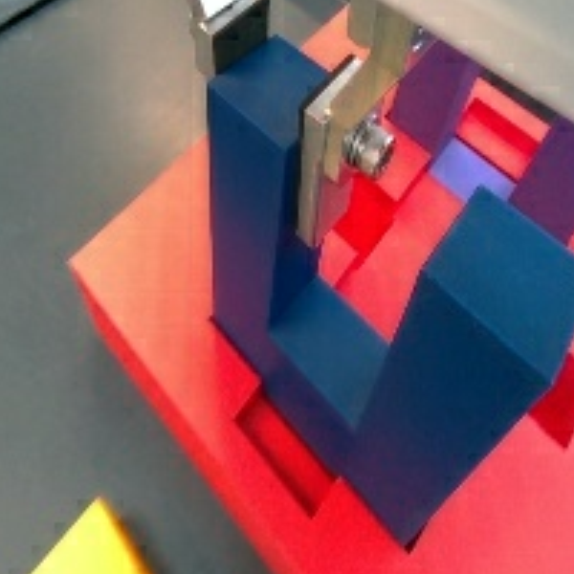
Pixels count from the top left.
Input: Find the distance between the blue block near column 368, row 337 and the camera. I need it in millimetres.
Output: Relative to the camera, the blue block near column 368, row 337 sits at a depth of 182 millimetres.
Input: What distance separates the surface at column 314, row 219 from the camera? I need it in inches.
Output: The estimated depth of the surface at column 314, row 219 from the camera is 5.5 inches.
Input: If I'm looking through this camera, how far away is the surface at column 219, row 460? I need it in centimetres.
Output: Measured from the camera, the surface at column 219, row 460 is 17.0 centimetres away.
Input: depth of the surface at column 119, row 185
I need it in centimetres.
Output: The surface at column 119, row 185 lies at roughly 28.5 centimetres from the camera.
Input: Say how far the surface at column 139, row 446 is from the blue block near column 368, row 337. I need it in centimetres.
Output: distance from the surface at column 139, row 446 to the blue block near column 368, row 337 is roughly 12.2 centimetres
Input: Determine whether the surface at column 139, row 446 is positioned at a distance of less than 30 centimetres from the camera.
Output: Yes
